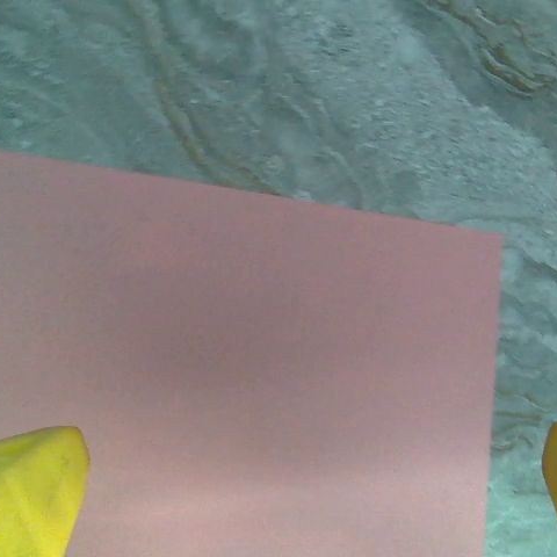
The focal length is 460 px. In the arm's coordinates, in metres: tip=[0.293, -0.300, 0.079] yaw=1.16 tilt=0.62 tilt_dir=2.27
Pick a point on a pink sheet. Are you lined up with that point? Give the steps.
Pink sheet: at (221, 349)
Spot straight below the gripper: (255, 401)
Gap right in the picture ≈ -0.012 m
Gap up in the picture ≈ 0.018 m
Picture right, in the arm's axes = (cos(yaw), sin(yaw)) = (cos(1.16), sin(1.16)) = (0.399, 0.917)
Picture up, in the arm's axes = (-sin(yaw), cos(yaw)) = (-0.917, 0.399)
Move = gap right × picture right + gap up × picture up = -0.012 × (0.399, 0.917) + 0.018 × (-0.917, 0.399) = (-0.021, -0.004) m
New position = tip + move = (0.293, -0.300) + (-0.021, -0.004) = (0.272, -0.304) m
Distance to move = √((-0.021)² + (-0.004)²) = 0.021 m
Lined up (within 0.02 m)? 0.021 ≥ 0.02, so no
